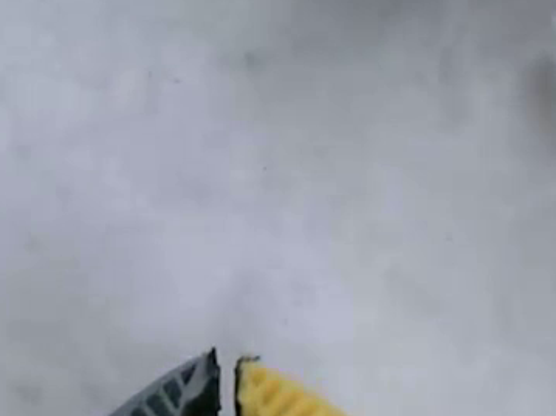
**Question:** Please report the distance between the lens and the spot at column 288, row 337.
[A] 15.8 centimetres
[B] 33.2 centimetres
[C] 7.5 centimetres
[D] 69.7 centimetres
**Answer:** [A] 15.8 centimetres

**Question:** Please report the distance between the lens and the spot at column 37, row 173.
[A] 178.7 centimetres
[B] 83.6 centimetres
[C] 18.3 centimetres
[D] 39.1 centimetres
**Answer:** [C] 18.3 centimetres

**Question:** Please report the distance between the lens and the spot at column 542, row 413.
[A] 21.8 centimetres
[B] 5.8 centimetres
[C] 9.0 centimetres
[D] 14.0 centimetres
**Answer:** [D] 14.0 centimetres

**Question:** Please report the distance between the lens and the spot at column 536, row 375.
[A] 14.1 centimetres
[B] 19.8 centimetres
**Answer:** [A] 14.1 centimetres

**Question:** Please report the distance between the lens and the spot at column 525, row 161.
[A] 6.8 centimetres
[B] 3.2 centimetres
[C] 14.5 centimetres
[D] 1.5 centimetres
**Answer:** [C] 14.5 centimetres

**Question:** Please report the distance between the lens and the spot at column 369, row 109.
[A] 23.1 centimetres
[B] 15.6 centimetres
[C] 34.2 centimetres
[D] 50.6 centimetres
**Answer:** [B] 15.6 centimetres

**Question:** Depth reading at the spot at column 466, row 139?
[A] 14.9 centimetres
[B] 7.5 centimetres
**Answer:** [A] 14.9 centimetres

